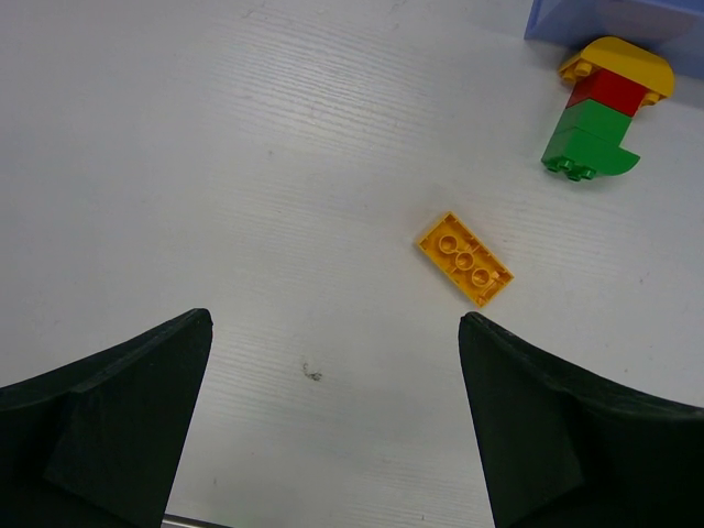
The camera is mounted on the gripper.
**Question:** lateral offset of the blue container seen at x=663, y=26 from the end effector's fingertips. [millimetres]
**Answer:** 184 right

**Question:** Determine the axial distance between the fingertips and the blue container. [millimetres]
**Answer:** 180

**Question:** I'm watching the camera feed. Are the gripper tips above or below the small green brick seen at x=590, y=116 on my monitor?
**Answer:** below

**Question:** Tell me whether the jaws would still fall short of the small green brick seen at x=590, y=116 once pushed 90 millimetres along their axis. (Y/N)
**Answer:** Y

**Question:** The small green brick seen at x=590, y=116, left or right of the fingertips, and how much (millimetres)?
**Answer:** 158 right

